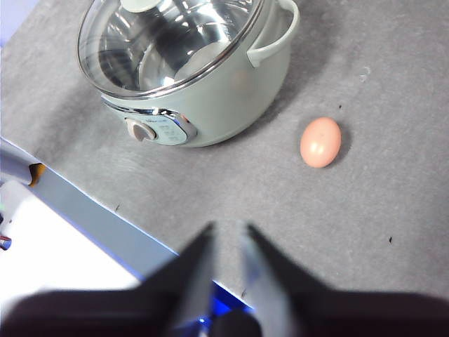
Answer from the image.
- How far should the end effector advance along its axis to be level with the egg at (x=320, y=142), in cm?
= 21.6
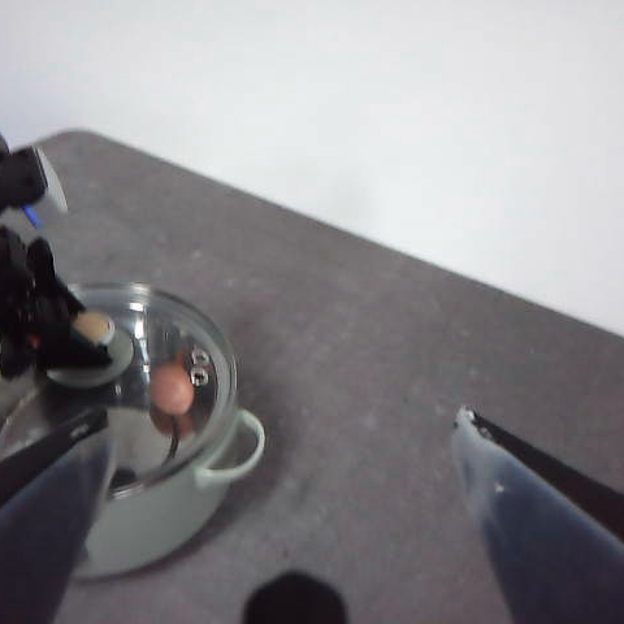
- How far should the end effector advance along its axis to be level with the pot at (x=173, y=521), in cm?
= 26.4
